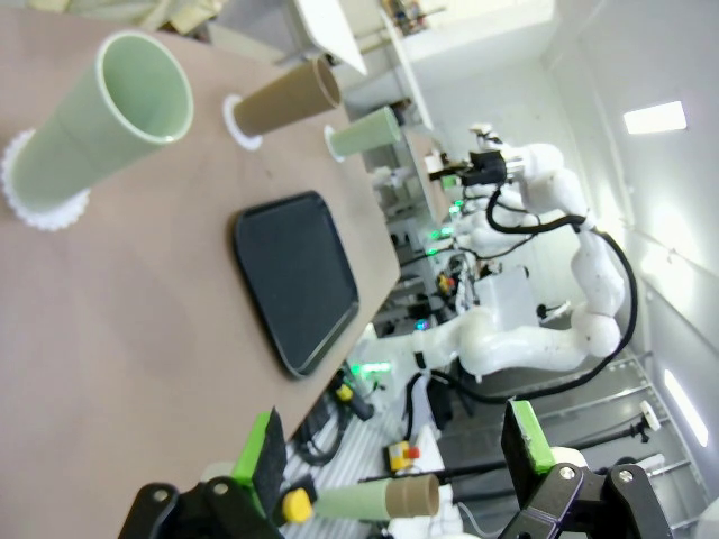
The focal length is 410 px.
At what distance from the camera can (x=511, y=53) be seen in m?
4.26

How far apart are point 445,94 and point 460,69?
2.160 feet

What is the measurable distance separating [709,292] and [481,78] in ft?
12.74

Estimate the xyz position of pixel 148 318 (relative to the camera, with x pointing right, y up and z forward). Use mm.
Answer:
(-210, -42, 369)

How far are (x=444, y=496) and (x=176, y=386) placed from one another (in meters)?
1.25

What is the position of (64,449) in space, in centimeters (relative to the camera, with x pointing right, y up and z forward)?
(-23.5, -13.9, 24.3)

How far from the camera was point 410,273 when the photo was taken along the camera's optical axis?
8.219 ft

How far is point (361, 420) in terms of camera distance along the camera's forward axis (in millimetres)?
1009

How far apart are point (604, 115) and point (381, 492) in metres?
4.54

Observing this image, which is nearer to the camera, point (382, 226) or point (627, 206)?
point (382, 226)

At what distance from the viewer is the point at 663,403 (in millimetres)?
3071

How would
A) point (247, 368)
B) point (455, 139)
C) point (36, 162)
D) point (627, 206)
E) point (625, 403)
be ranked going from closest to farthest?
1. point (36, 162)
2. point (247, 368)
3. point (625, 403)
4. point (627, 206)
5. point (455, 139)

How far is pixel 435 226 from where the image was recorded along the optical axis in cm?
266.7

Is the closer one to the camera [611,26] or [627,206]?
[611,26]

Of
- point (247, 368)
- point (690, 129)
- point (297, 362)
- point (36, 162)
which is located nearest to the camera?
point (36, 162)

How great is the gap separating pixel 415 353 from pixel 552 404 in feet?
12.08

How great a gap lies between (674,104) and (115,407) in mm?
3515

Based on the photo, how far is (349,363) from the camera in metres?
1.09

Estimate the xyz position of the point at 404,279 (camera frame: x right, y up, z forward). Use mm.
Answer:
(302, -21, 2681)

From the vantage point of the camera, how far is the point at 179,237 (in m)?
0.43

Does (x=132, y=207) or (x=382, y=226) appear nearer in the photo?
(x=132, y=207)

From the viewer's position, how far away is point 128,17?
0.57 meters

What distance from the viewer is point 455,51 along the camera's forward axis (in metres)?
3.78
